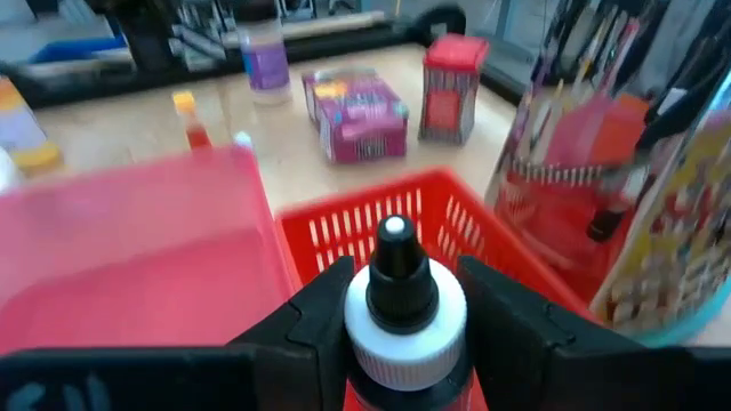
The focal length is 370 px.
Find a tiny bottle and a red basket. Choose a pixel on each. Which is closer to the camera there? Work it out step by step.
Tiny bottle: at (265, 70), depth ≈ 39.5 cm
Red basket: at (328, 227), depth ≈ 21.7 cm
Comparison: 21.7 < 39.5
Closer to the camera: red basket
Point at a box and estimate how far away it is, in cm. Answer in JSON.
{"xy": [359, 113], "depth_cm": 31.2}
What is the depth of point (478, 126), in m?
0.380
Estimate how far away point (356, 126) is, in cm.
30.9
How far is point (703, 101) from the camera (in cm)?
11.2
